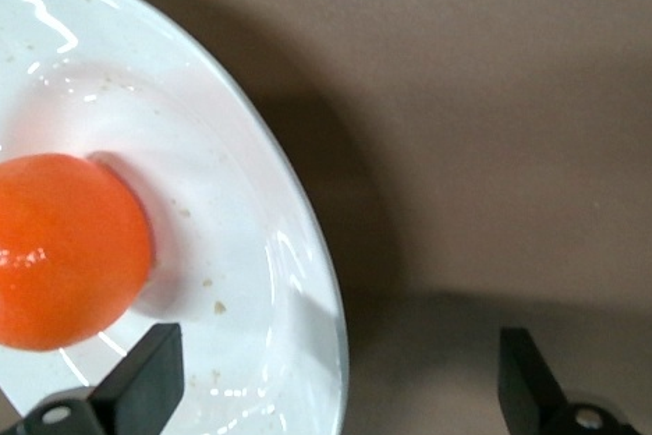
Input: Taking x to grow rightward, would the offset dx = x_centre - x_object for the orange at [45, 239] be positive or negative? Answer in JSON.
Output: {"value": "positive"}
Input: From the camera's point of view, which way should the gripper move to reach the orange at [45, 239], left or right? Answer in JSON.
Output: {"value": "left"}
